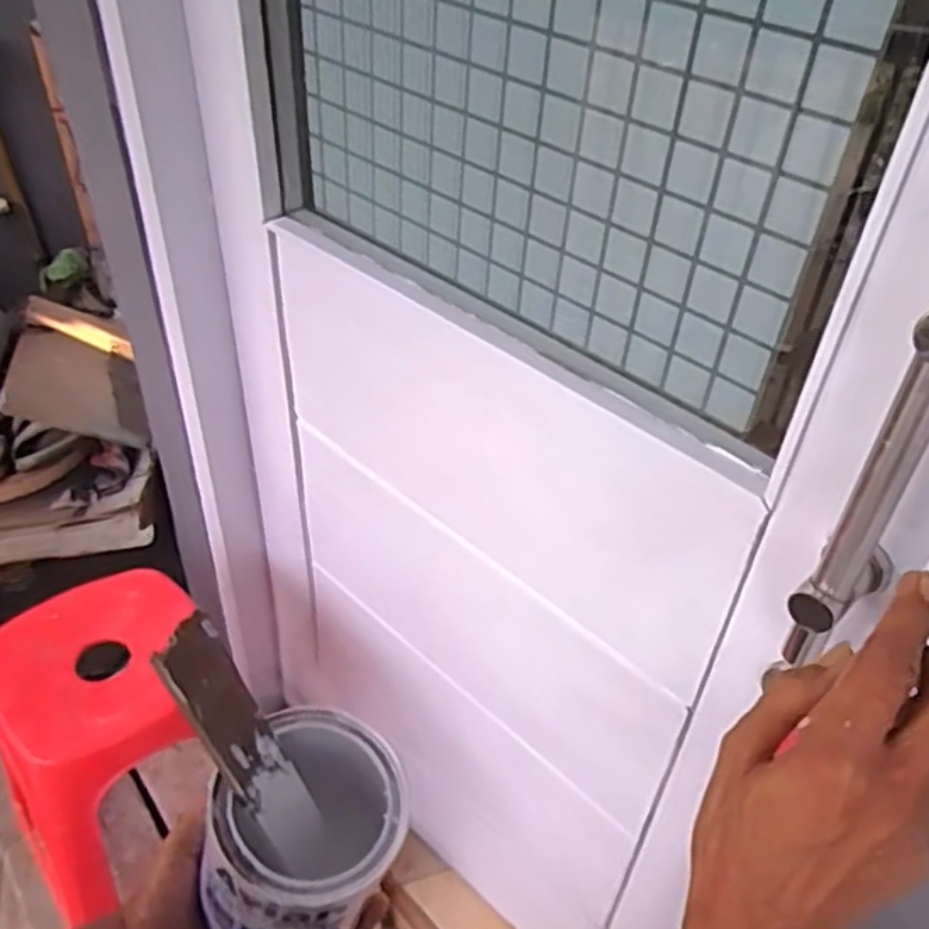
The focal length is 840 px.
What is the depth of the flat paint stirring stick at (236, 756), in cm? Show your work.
Edge pixels: (172, 633), (316, 862)
Real size ≈ 14.2 cm
Apparent size = √((316 - 172)² + (862 - 633)²) = 271 px
Distance from the camera = focal length · real size / apparent size = 840 · 14.2 / 271 = 44.0 cm
